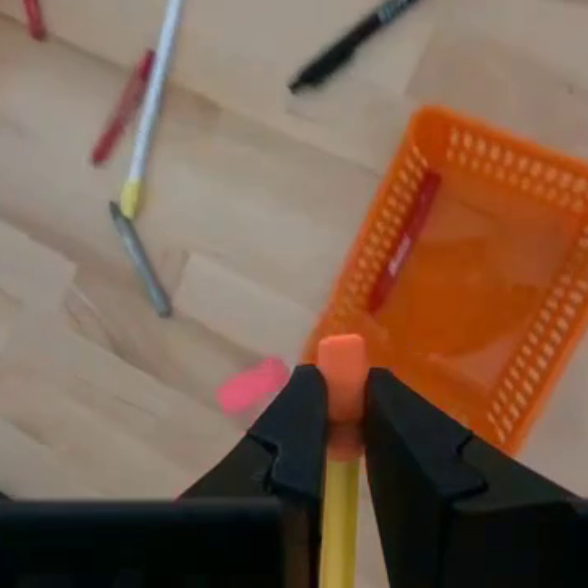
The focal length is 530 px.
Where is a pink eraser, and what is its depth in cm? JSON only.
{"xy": [260, 381], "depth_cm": 33.9}
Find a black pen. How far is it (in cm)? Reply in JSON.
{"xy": [329, 62], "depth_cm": 31.3}
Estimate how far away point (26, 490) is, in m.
0.404
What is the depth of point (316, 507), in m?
0.062
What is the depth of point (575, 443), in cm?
29.4
